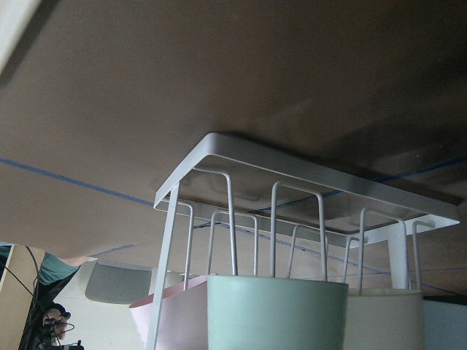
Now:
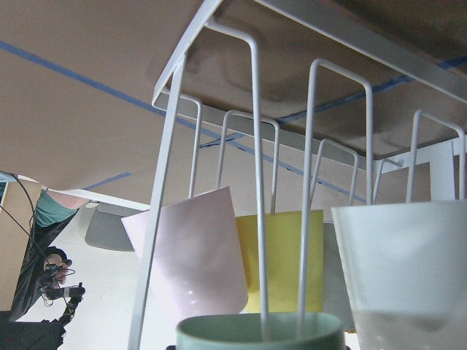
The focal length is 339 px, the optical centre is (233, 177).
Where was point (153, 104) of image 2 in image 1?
[155, 207]
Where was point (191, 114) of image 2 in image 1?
[186, 213]
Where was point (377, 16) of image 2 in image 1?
[316, 159]
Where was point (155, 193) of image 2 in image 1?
[157, 295]
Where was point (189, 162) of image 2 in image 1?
[186, 236]
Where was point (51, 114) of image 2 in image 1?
[68, 208]
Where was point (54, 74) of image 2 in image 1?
[75, 186]
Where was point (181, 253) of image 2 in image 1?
[178, 337]
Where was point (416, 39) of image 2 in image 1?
[349, 169]
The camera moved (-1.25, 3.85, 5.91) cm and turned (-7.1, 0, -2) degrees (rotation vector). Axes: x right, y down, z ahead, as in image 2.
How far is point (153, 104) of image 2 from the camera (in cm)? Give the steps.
In image 1: (155, 207)
Lens distortion: small
Corrected for the turn = (155, 207) rotated by (7.1, 0, 2) degrees = (155, 162)
Shift in y = 162 − 104 = 58 px
Pixels from centre = 162 − 177 = -15 px
Depth = (focal length × move down − pixels from centre × move ahead) / shift = (339 × 3.85 − (-15) × 5.91) / 58 = (1305.15 − (-88.65)) / 58 = 1393.8 / 58 = 24.0 cm
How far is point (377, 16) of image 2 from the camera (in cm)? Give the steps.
In image 1: (316, 159)
Lens distortion: small
Corrected for the turn = (316, 159) rotated by (7.1, 0, 2) degrees = (318, 119)
Shift in y = 119 − 16 = 103 px
Pixels from centre = 119 − 177 = -58 px
Depth = (focal length × move down − pixels from centre × move ahead) / shift = (339 × 3.85 − (-58) × 5.91) / 103 = (1305.15 − (-342.78)) / 103 = 1647.93 / 103 = 16.0 cm
